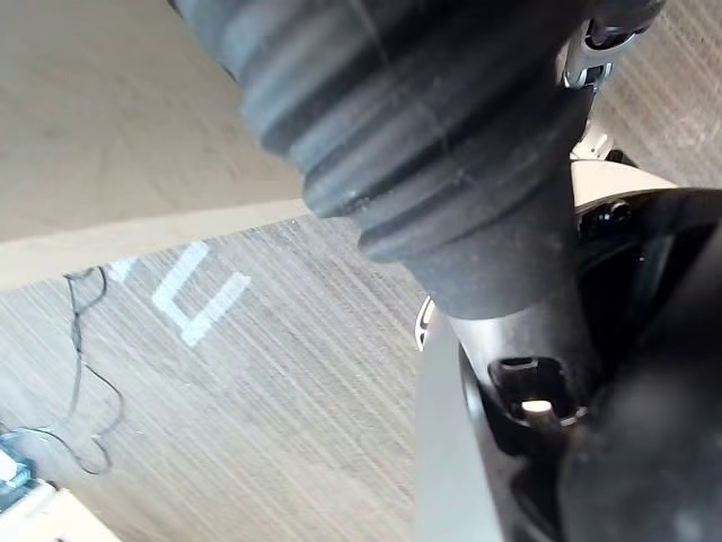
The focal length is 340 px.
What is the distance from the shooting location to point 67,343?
0.819 metres

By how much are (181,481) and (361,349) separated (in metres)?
0.636

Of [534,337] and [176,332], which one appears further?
[176,332]

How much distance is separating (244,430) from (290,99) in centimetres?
85.4

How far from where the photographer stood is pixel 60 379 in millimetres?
859

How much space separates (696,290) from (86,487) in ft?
4.423

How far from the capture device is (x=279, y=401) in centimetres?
74.7

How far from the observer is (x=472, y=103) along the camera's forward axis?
0.187 feet

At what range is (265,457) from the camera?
2.645ft

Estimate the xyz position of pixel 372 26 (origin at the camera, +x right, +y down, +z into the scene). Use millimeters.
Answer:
(4, -51, 67)

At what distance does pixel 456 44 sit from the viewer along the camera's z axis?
0.053 metres

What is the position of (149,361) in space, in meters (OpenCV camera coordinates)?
(-0.464, 0.177, 0.787)

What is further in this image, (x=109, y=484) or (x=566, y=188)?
(x=109, y=484)

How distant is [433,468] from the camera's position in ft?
0.496

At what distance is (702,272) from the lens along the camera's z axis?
0.209 ft

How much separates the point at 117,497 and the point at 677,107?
1470 mm

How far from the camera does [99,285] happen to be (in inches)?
29.53

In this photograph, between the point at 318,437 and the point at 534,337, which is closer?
the point at 534,337

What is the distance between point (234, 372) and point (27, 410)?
0.659 metres

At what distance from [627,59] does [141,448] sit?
123.9 centimetres

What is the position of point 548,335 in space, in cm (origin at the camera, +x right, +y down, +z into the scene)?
(4.4, 1.1, 7.7)
